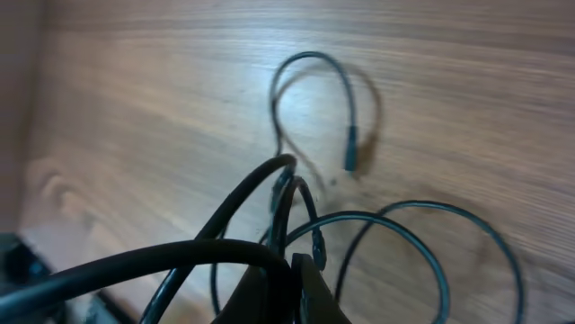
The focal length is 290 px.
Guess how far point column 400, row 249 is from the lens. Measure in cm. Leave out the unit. 28.1
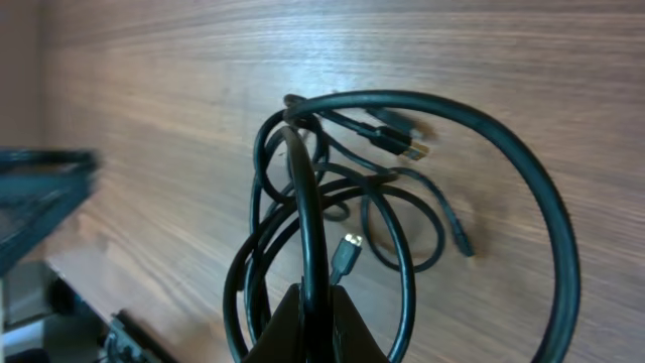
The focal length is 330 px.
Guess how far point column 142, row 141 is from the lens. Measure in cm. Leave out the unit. 50.6
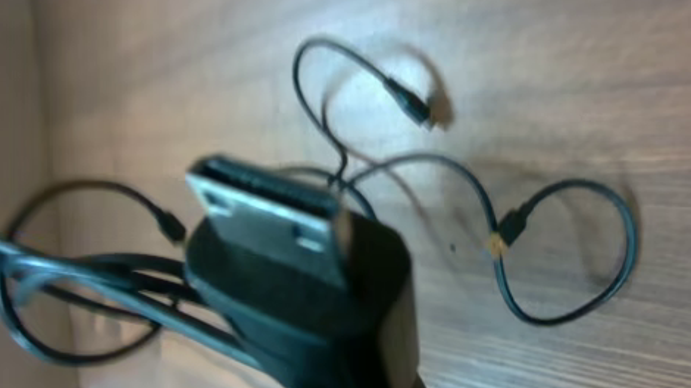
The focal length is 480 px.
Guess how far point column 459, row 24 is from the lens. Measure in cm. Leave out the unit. 35.1
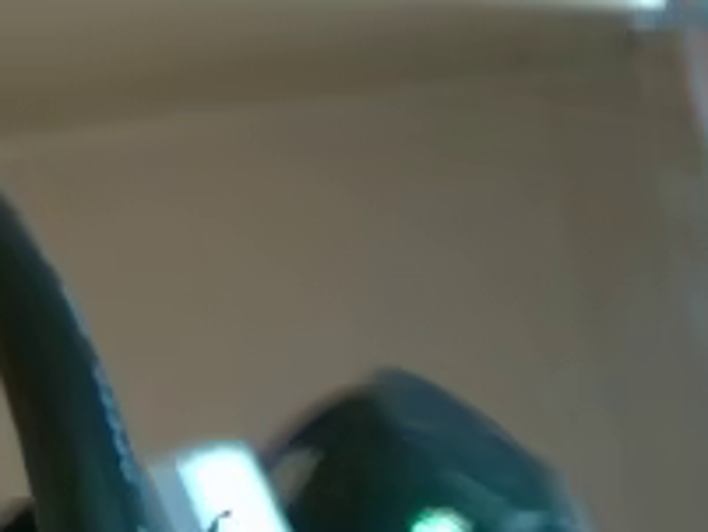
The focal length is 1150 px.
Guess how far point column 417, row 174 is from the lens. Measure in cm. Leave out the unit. 109.9
